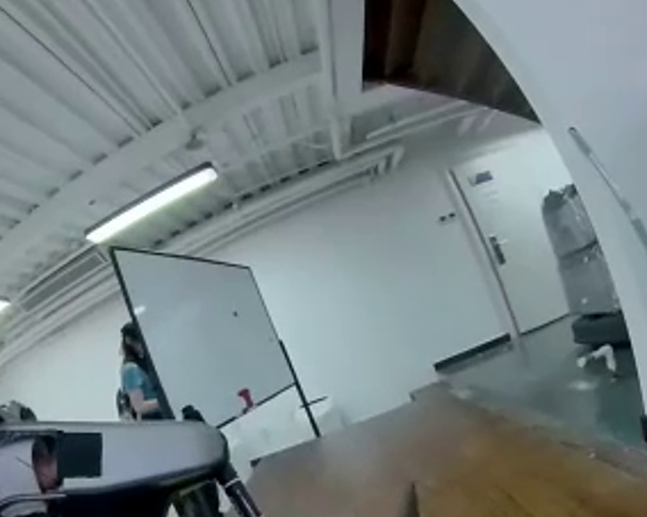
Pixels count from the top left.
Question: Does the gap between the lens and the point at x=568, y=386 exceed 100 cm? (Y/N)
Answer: Y

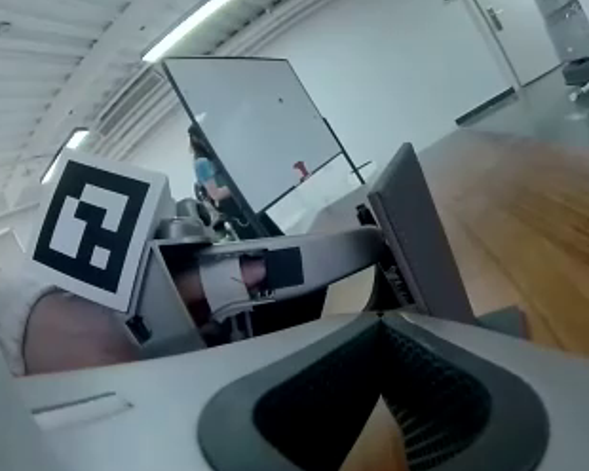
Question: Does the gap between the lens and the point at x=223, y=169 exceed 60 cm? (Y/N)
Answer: Y

